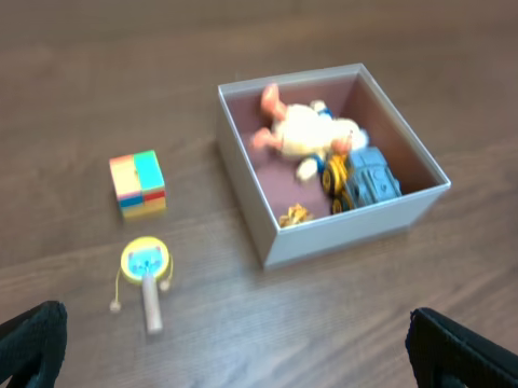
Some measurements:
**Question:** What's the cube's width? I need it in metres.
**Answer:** 0.051 m

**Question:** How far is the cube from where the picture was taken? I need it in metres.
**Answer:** 0.368 m

